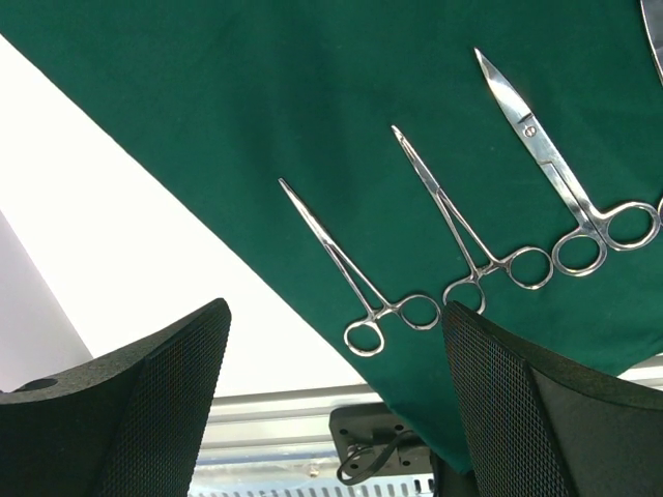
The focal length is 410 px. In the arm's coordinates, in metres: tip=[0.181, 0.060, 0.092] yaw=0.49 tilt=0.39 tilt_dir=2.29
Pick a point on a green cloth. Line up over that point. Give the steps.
Green cloth: at (231, 95)
Spot straight below the gripper: (350, 219)
Gap right in the image ~ -0.059 m
Gap up in the image ~ 0.063 m
Image right, in the arm's axes = (cos(yaw), sin(yaw)) = (cos(0.49), sin(0.49)) = (0.882, 0.471)
Image up, in the arm's axes = (-sin(yaw), cos(yaw)) = (-0.471, 0.882)
Move = gap right * image right + gap up * image up = -0.059 * (0.882, 0.471) + 0.063 * (-0.471, 0.882) = (-0.082, 0.028) m
New position = tip + move = (0.181, 0.060) + (-0.082, 0.028) = (0.099, 0.088) m
Distance to move = sqrt((-0.082)**2 + 0.028**2) = 0.087 m
Lined up before the move (within 0.02 m)? 0.087 >= 0.02, so no
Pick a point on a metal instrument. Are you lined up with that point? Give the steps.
Metal instrument: at (337, 254)
Spot straight below the gripper: (350, 219)
Gap right in the image ~ -0.007 m
Gap up in the image ~ -0.021 m
Image right, in the arm's axes = (cos(yaw), sin(yaw)) = (cos(0.49), sin(0.49)) = (0.882, 0.471)
Image up, in the arm's axes = (-sin(yaw), cos(yaw)) = (-0.471, 0.882)
Move = gap right * image right + gap up * image up = -0.007 * (0.882, 0.471) + (-0.021) * (-0.471, 0.882) = (0.004, -0.022) m
New position = tip + move = (0.181, 0.060) + (0.004, -0.022) = (0.185, 0.038) m
Distance to move = sqrt(0.004**2 + (-0.022)**2) = 0.022 m
Lined up (within 0.02 m)? 0.022 >= 0.02, so no
